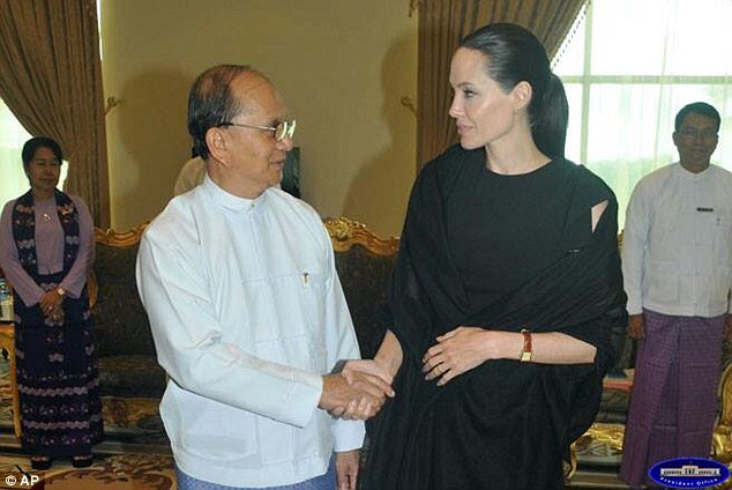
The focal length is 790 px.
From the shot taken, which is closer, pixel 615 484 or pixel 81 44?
pixel 615 484

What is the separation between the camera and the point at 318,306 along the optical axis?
172cm

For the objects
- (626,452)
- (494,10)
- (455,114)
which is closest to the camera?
(455,114)

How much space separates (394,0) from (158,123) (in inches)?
88.1

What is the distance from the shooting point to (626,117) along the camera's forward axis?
602 cm

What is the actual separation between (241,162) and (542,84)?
622mm

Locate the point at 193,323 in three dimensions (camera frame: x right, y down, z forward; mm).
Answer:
(-331, 149, 1514)

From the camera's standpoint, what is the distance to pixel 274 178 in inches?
65.5

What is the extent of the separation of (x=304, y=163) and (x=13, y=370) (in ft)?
10.3

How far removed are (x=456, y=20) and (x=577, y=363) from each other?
16.2ft

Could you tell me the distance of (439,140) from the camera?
6.20 meters

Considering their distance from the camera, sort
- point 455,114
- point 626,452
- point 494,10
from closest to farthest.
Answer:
point 455,114
point 626,452
point 494,10

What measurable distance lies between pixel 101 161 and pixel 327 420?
18.4 feet

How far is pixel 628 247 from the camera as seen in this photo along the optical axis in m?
3.63

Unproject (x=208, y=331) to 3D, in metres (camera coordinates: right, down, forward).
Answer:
(-0.30, 0.17, 1.52)

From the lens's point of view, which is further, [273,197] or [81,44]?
[81,44]

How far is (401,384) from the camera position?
1646 mm

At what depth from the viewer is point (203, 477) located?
1.61 m

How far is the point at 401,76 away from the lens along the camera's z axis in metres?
6.31

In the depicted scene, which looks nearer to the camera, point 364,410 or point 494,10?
point 364,410

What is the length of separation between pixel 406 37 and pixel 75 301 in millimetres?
3531

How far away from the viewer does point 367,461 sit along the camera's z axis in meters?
1.67

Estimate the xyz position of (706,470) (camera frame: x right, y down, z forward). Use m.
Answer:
(0.92, 0.61, 2.14)
